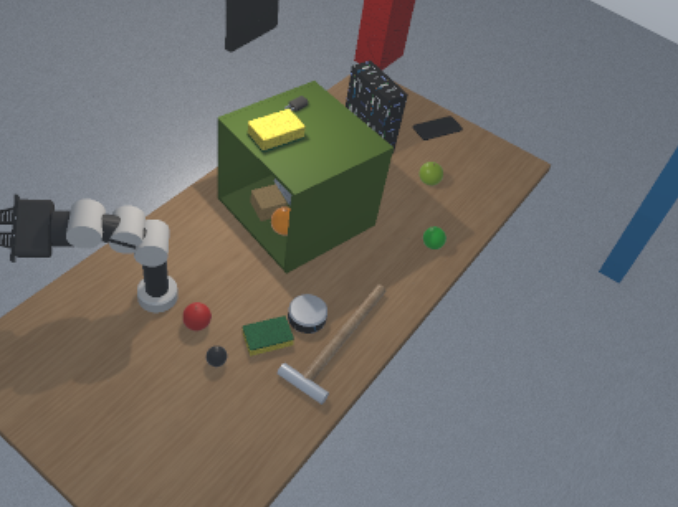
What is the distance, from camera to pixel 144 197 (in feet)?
9.40

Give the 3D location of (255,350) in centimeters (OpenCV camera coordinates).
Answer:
(-17.2, 20.0, 144.0)

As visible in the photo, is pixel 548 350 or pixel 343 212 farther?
pixel 548 350

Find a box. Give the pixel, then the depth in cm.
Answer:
(267, 202), 166.5 cm

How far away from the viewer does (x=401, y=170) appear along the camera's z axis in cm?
188.0

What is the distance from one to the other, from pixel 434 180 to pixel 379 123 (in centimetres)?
21.1

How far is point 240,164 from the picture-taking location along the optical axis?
1.68m

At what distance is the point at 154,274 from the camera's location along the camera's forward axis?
141.6 centimetres

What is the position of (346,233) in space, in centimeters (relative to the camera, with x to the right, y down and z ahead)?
(1.8, -4.9, 166.4)

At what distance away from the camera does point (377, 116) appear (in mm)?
1804

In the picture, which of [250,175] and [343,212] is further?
[250,175]

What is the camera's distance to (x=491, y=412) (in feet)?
7.95

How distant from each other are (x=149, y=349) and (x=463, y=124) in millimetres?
1141

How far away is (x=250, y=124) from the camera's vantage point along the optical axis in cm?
147.2

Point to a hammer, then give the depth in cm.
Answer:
(329, 350), 145.3 cm

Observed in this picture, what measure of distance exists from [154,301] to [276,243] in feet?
1.07

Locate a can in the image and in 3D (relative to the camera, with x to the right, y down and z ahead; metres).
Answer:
(308,314), at (-0.066, 0.130, 1.493)

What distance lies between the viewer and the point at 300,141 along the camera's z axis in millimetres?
1513

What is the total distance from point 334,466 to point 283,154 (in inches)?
45.91

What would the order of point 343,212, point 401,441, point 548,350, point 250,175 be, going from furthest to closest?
point 548,350 → point 401,441 → point 250,175 → point 343,212

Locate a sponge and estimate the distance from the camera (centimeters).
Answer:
[275, 131], 146.6 centimeters
